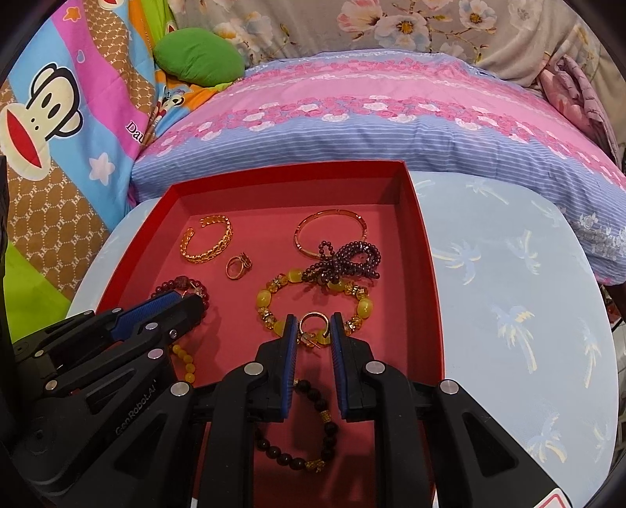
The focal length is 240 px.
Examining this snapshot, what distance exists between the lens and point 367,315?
0.508 ft

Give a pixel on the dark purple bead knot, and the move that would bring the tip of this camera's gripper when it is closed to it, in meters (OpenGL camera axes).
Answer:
(344, 259), offset (0.021, 0.039, -0.043)

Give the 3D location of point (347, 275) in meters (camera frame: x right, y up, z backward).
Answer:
(0.024, -0.009, -0.177)

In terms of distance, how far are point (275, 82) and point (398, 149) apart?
0.469 metres

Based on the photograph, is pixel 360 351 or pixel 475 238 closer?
pixel 360 351

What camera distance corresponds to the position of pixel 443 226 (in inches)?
7.55

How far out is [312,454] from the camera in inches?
4.26

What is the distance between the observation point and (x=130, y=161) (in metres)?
0.338

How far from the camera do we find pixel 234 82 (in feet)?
2.054

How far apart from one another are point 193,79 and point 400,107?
2.151 ft

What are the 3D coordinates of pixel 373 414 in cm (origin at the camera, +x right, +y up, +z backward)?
(1.9, -4.9, -6.5)

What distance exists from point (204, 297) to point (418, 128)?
0.989ft

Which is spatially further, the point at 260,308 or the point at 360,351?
the point at 260,308

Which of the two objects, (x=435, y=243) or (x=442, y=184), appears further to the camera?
(x=442, y=184)

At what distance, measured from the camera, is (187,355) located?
0.505 feet

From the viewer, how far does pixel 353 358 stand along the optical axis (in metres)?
0.086

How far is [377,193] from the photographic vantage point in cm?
21.0

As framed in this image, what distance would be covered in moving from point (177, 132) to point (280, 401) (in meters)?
0.537
